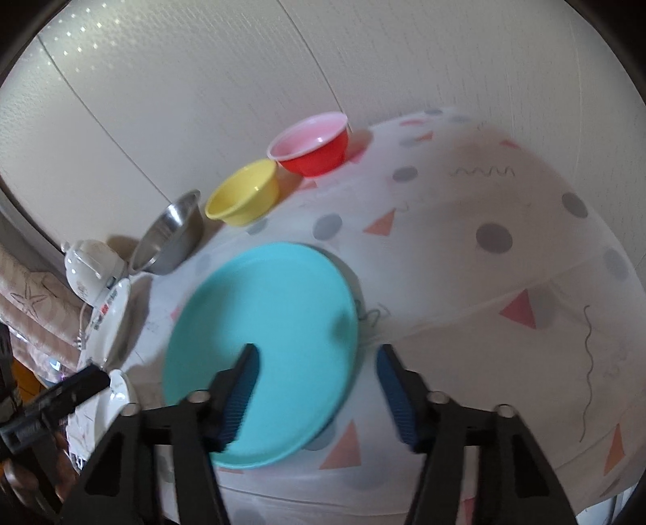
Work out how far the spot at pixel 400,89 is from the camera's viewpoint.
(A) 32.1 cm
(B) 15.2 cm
(A) 32.1 cm
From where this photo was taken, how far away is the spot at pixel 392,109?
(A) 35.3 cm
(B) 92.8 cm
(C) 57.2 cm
(A) 35.3 cm
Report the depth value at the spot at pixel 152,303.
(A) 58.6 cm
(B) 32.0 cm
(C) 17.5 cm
(B) 32.0 cm
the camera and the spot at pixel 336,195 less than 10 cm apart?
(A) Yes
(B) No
(B) No
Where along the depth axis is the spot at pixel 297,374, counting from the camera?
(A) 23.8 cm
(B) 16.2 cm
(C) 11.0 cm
(B) 16.2 cm
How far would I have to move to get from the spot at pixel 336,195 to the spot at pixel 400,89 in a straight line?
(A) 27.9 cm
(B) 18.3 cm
(A) 27.9 cm
